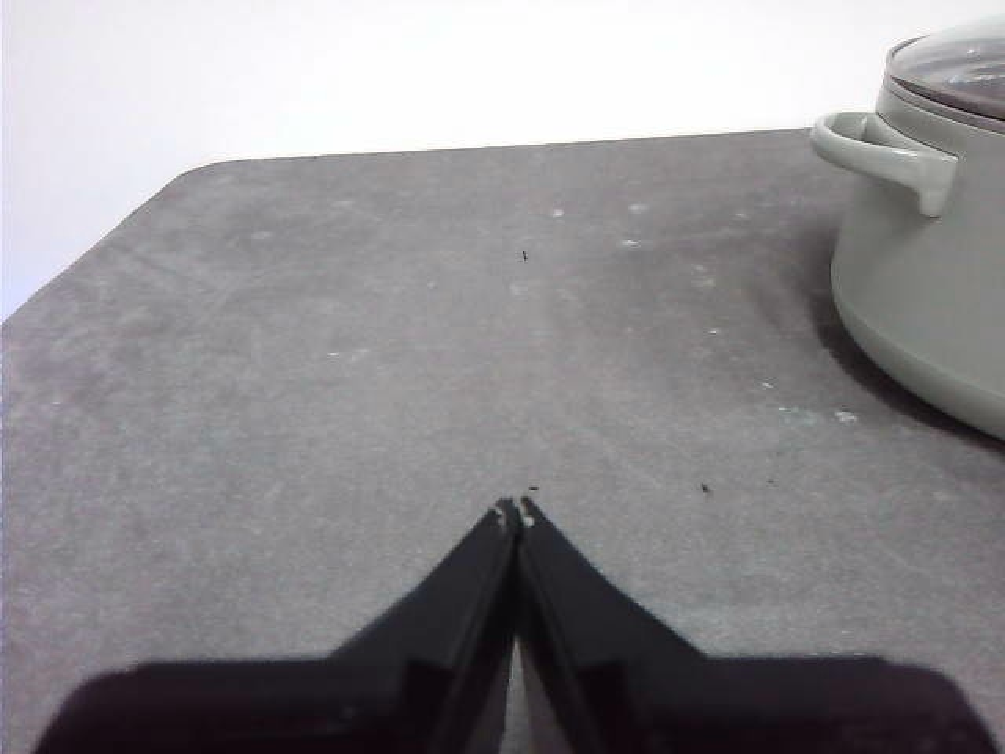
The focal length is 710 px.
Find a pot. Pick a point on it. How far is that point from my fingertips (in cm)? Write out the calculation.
Where the fingertips would meet: pixel (513, 521), depth ≈ 13.3 cm
Pot: pixel (919, 255), depth ≈ 31.7 cm
Ahead = object depth - fingertip depth = 31.7 - 13.3 = 18.4 cm
Right of the fingertips ≈ 17.9 cm
Down from the fingertips ≈ -8.1 cm
Distance = √(ahead² + right² + down²) = √(18.4² + 17.9² + (-8.1)²) = 26.9 cm
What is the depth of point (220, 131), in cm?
73.1
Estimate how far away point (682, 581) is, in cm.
26.9
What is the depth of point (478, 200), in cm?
61.2
